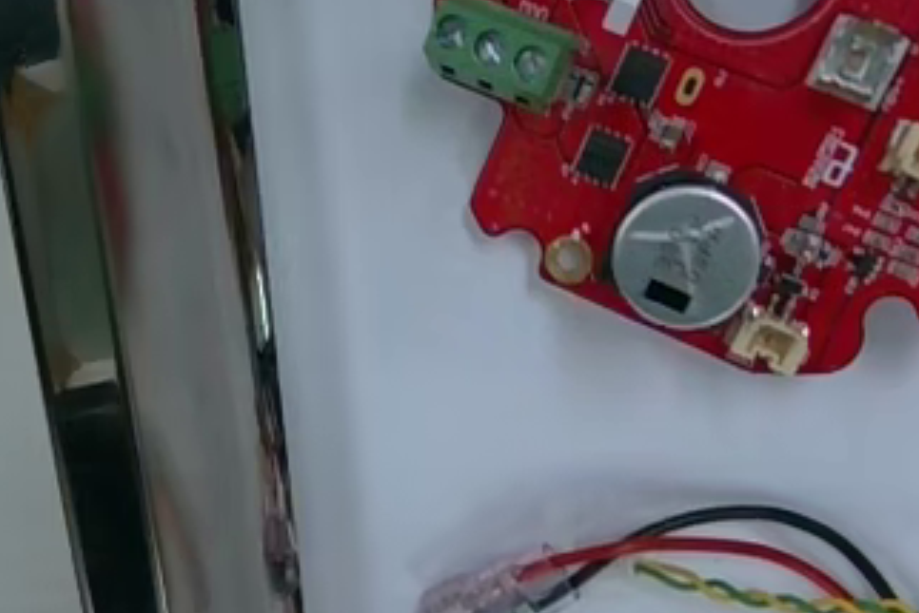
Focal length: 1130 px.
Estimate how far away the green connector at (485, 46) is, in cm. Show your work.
Physical size ~ 1.6 cm
Edges: (432, 25), (562, 77)
Apparent size = sqrt((562 - 432)**2 + (77 - 25)**2) = 140 px
Depth = focal length * physical size / apparent size = 1130 * 1.6 / 140 = 12.9 cm
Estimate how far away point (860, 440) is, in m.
0.15
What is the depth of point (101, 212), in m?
0.13
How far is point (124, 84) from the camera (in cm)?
13.1
